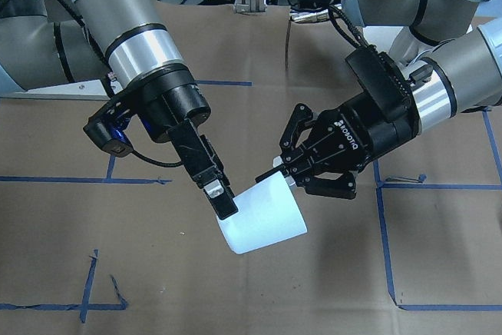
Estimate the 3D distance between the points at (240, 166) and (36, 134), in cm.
38.6
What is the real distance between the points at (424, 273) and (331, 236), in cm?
17.0
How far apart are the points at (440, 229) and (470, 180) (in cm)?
12.7
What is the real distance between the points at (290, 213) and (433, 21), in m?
0.61
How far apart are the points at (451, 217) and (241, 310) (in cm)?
41.0
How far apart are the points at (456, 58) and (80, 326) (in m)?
0.65
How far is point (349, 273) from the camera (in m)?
0.89
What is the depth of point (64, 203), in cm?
93.1
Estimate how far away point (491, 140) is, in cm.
104.6
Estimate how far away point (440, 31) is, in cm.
100.1
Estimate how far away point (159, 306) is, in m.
0.85
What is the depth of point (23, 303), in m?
0.84
